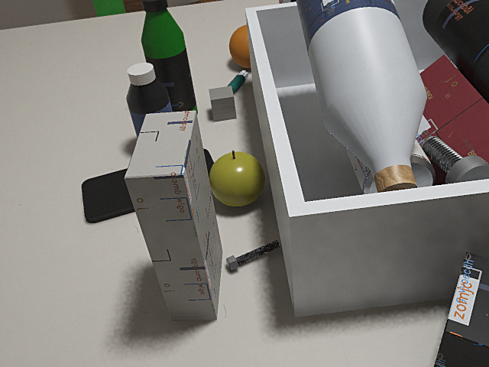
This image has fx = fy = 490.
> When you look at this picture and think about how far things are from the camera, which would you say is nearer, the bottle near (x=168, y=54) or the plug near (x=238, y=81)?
the bottle
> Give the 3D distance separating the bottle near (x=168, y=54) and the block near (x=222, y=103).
95 mm
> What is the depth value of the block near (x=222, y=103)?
649 mm
